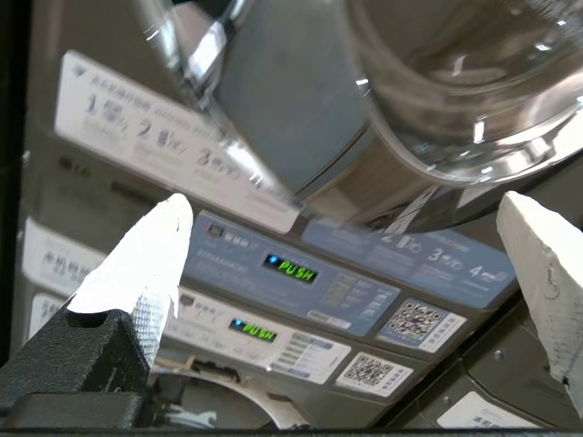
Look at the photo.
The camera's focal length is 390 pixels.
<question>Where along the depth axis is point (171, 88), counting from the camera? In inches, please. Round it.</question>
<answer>Maybe 16 inches.</answer>
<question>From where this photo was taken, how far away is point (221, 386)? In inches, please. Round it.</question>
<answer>Somewhere near 27 inches.</answer>
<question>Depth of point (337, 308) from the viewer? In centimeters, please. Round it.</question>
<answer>54 centimeters.</answer>
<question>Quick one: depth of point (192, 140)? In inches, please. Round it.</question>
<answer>Somewhere near 17 inches.</answer>
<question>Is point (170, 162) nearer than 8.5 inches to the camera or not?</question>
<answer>No</answer>
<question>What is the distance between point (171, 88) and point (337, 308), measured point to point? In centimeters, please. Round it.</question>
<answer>Around 34 centimeters.</answer>
